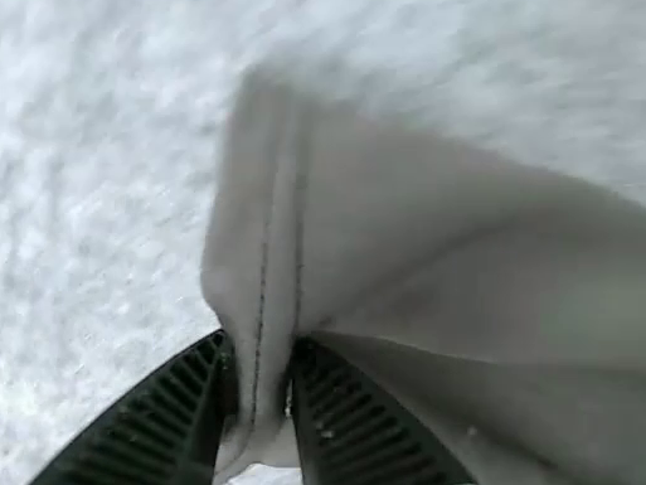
So how far away from us is the spot at (20, 300) in this picture (centimeters)? Digits only.
17.6
What distance separates the spot at (23, 27) from the camera (centimeters)? Digits only.
14.6
Report the depth value at the spot at (90, 281). Use centimeters. Digits only.
17.5
Checking: how far is the spot at (86, 393) from my camera right now (centimeters)? Digits only.
19.2
